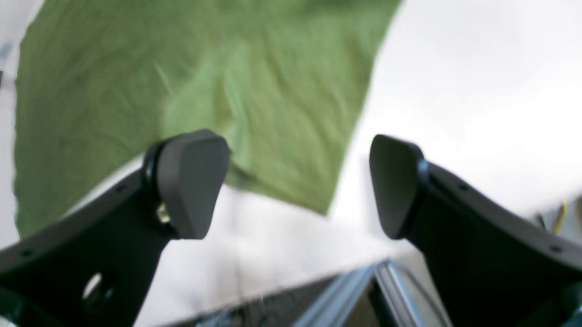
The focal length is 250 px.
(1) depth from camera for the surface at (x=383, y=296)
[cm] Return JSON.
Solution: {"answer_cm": 87.5}
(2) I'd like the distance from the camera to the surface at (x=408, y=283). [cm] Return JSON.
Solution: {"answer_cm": 86.5}
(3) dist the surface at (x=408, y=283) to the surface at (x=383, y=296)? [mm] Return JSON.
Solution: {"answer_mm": 98}
